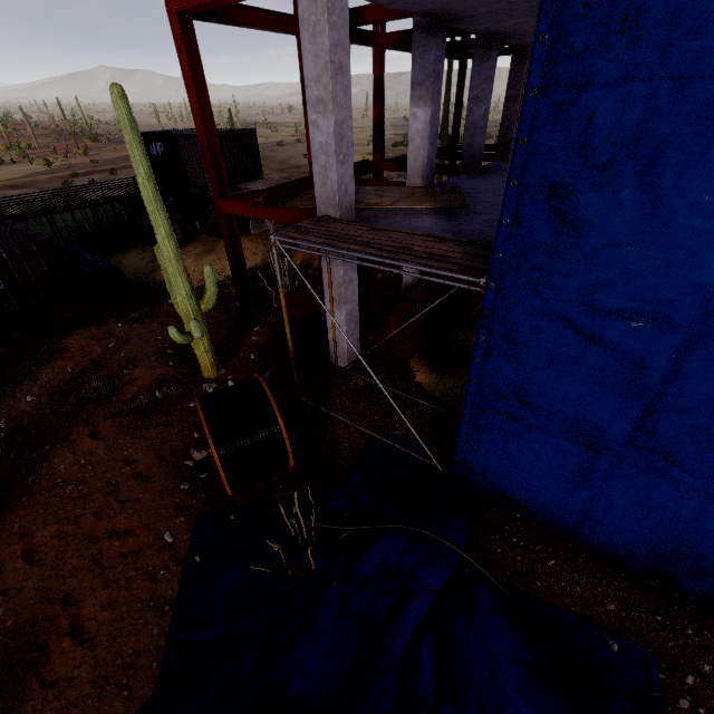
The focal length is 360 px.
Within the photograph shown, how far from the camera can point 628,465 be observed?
461 centimetres

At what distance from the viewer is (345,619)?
499 cm

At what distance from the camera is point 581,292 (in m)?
3.95

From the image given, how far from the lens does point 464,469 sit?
254 inches

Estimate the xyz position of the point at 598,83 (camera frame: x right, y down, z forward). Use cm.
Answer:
(209, -237, 308)

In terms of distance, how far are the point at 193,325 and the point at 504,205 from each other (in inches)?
271

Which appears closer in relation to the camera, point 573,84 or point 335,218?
point 573,84

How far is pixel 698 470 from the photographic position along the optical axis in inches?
163

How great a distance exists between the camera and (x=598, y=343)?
4098 millimetres

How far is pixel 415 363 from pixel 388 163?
372 inches

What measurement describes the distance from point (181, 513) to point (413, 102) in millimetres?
10893

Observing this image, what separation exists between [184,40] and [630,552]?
1293 cm

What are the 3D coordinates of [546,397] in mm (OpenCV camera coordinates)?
(2553, 550, 4820)

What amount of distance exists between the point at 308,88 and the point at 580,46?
4990mm

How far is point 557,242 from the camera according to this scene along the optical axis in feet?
12.6

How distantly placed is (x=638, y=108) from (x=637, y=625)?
618cm

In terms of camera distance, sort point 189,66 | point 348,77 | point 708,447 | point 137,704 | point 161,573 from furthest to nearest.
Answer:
point 189,66, point 348,77, point 161,573, point 137,704, point 708,447

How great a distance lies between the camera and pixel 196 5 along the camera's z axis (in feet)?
23.4

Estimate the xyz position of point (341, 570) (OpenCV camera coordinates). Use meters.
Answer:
(-0.23, 3.25, 5.43)

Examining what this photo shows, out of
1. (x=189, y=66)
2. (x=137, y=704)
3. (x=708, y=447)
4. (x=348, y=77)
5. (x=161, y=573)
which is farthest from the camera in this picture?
(x=189, y=66)

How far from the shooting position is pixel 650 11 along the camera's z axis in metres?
2.73

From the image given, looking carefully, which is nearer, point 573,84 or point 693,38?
point 693,38
